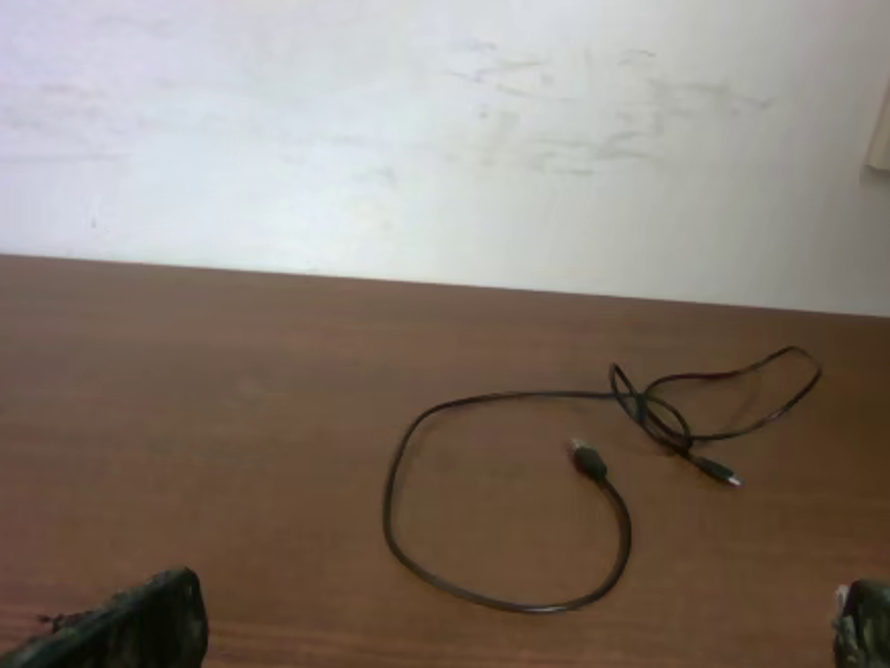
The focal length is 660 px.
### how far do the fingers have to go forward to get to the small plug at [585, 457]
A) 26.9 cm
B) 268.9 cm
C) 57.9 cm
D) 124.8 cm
A)

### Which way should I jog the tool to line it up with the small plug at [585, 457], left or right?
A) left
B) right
B)

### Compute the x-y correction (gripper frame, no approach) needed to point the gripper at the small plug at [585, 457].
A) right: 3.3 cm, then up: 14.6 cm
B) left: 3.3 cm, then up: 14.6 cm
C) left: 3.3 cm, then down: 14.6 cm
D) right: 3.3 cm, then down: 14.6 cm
D)

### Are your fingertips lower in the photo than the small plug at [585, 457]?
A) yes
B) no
A)

